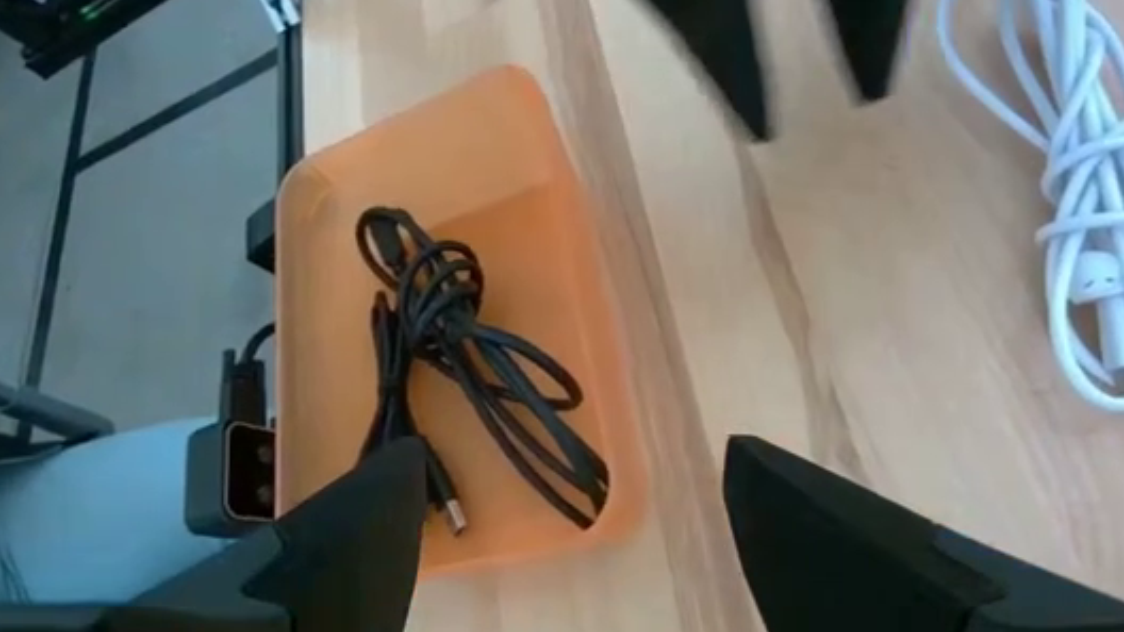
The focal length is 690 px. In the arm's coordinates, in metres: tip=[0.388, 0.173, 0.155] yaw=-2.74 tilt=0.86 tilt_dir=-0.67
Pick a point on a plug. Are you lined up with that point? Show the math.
Plug: at (1095, 279)
Spot straight below the gripper: (754, 541)
Offset right in the picture ~ 0.106 m
Offset up in the picture ~ 0.067 m
Picture right, in the arm's axes = (cos(yaw), sin(yaw)) = (cos(-2.74), sin(-2.74)) = (-0.920, -0.391)
Picture up, in the arm's axes = (-sin(yaw), cos(yaw)) = (0.391, -0.920)
Move = offset right * picture right + offset up * picture up = 0.106 * (-0.920, -0.391) + 0.067 * (0.391, -0.920) = (-0.071, -0.103) m
Goal = tip + move = (0.388, 0.173) + (-0.071, -0.103) = (0.317, 0.070) m
Length of the move = sqrt((-0.071)**2 + (-0.103)**2) = 0.125 m
Lined up (within 0.02 m)? 0.125 >= 0.02, so no
